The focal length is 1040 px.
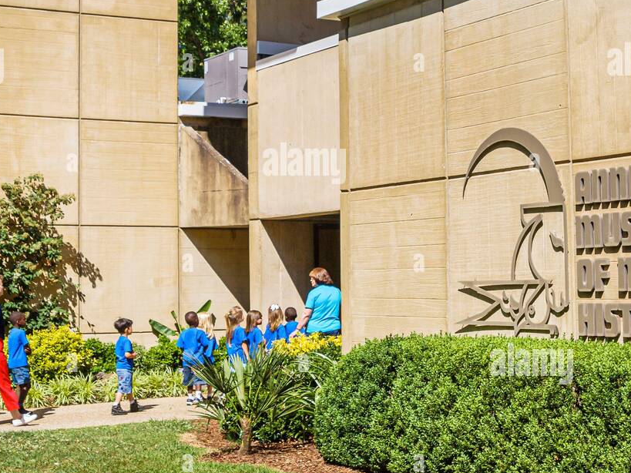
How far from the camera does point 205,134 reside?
19.8m

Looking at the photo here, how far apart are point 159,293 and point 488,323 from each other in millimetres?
9594

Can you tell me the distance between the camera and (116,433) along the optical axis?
12.3 m

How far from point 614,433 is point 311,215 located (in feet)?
30.5

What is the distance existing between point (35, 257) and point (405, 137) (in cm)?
860

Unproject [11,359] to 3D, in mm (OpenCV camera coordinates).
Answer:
(-4041, 1634, 13829)

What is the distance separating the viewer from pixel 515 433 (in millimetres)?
8368

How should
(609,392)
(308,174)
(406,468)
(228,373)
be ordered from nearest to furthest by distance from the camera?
(609,392) < (406,468) < (228,373) < (308,174)

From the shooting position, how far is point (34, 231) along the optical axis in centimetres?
1794

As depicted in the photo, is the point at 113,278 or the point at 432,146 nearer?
the point at 432,146

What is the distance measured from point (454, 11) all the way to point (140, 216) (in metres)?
9.17

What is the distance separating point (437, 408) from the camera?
9.16m

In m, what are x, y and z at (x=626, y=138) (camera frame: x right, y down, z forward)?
(2.76, -0.87, 9.20)

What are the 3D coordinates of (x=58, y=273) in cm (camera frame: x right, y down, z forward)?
(-453, 66, 1825)

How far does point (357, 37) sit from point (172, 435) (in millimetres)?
5370

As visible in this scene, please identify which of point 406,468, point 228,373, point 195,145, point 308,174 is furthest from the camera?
point 195,145

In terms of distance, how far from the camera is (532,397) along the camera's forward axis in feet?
27.2

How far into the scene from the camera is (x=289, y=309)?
593 inches

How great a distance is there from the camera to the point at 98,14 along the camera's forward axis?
61.5 feet

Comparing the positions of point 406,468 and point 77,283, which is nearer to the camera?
point 406,468

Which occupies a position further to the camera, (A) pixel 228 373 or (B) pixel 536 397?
(A) pixel 228 373

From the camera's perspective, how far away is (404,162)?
1200cm

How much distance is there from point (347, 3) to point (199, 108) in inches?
279
